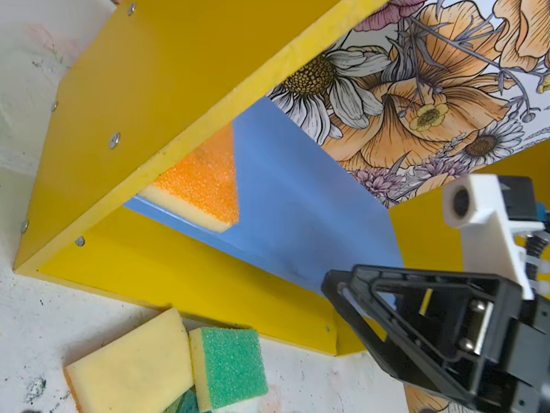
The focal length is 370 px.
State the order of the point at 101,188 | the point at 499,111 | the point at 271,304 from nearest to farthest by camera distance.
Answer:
the point at 101,188
the point at 271,304
the point at 499,111

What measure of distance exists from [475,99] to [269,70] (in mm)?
665

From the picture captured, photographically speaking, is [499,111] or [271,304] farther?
[499,111]

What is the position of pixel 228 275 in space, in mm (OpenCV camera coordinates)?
(-61, 80, 460)

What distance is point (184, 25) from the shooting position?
0.21 m

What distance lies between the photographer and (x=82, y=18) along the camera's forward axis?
1.431 ft

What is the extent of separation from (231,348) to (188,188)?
0.23 meters

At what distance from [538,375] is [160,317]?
0.28 m

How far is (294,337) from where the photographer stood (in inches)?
21.01

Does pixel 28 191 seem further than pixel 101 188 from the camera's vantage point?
Yes

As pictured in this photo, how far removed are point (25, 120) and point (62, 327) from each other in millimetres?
181

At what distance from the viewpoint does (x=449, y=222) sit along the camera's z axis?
28.8cm

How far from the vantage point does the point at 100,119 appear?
0.831 feet

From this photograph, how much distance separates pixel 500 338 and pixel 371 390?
0.54 meters

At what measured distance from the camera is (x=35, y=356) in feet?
0.85

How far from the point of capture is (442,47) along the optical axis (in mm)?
630

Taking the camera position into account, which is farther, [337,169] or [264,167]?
[337,169]

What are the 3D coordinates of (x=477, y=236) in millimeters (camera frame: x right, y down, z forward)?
(136, 20, 276)

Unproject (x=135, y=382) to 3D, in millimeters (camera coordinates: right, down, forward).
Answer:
(-118, 138, 298)

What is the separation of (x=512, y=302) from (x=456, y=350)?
38 millimetres

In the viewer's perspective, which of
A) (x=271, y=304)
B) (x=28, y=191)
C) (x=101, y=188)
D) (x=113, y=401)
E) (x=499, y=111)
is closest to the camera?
(x=101, y=188)

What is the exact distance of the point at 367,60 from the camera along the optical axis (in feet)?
2.08

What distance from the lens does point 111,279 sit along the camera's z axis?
1.061ft
